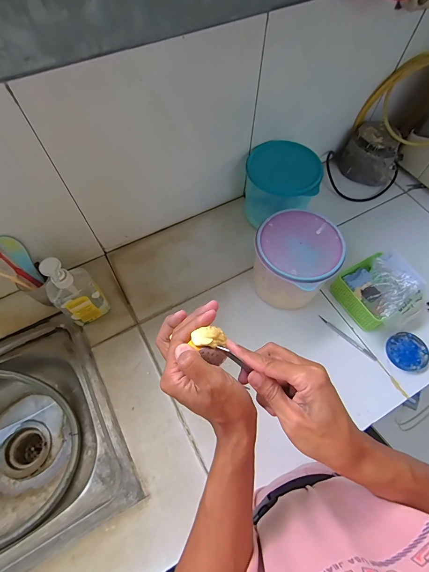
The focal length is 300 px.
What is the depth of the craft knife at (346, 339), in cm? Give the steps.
Edges: (318, 316), (376, 359)
Real size parallel to the image plane ≈ 15.4 cm
Size in the image = √((376 - 318)² + (359 - 316)²) = 72 px
Distance from the camera = focal length × real size / size in the image = 300 × 15.4 / 72 = 64.2 cm
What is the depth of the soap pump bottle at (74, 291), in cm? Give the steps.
Edges: (46, 258), (93, 321)
Real size parallel to the image plane ≈ 15.3 cm
Size in the image = √((93 - 46)² + (321 - 258)²) = 79 px
Distance from the camera = focal length × real size / size in the image = 300 × 15.3 / 79 = 58.1 cm
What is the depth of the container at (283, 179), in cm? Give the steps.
Edges: (257, 145), (257, 228)
Real size parallel to the image plane ≈ 19.6 cm
Size in the image = 228 - 145 = 83 px
Distance from the camera = focal length × real size / size in the image = 300 × 19.6 / 83 = 70.8 cm
